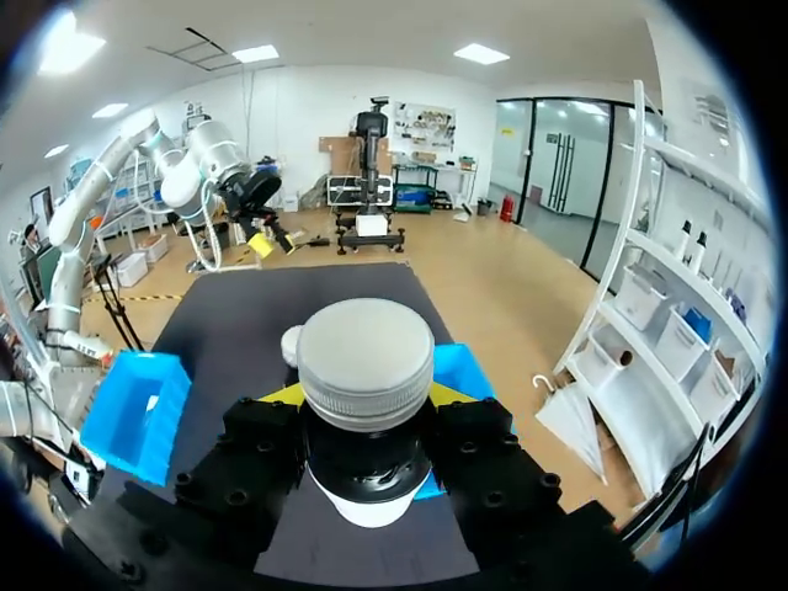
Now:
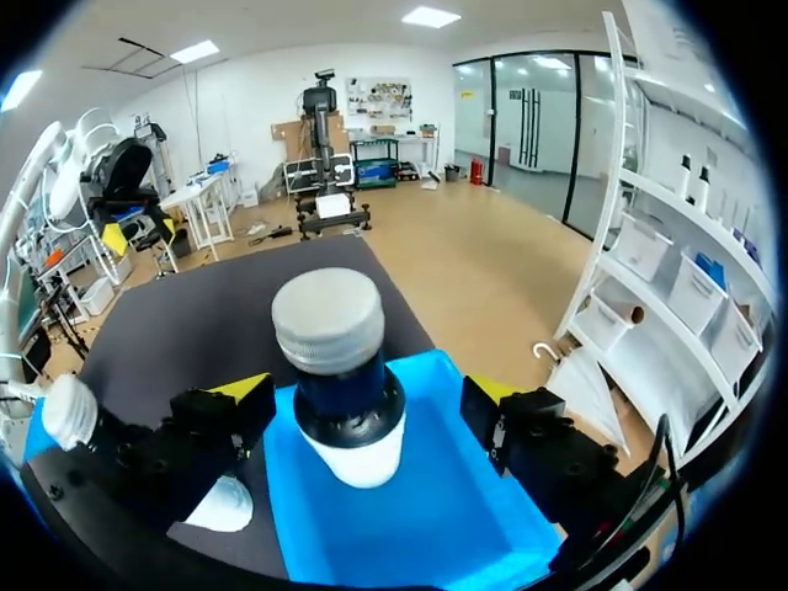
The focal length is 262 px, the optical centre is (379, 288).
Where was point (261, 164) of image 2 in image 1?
[305, 172]
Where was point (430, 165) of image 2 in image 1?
[464, 197]
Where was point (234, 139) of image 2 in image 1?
[282, 144]
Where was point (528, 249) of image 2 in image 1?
[544, 289]
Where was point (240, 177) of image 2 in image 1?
[284, 182]
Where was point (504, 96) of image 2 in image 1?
[541, 138]
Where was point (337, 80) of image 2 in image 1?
[389, 105]
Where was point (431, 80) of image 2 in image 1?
[475, 113]
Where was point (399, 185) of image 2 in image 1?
[433, 212]
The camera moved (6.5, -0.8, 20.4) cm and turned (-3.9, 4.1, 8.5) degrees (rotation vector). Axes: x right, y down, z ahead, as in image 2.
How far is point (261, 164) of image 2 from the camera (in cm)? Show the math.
Match in image 1: (305, 172)
Lens distortion: too large to triangulate
Depth ≈ 347.6 cm
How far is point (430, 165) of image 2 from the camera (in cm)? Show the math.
Match in image 1: (464, 197)
Lens distortion: too large to triangulate
Depth ≈ 427.3 cm
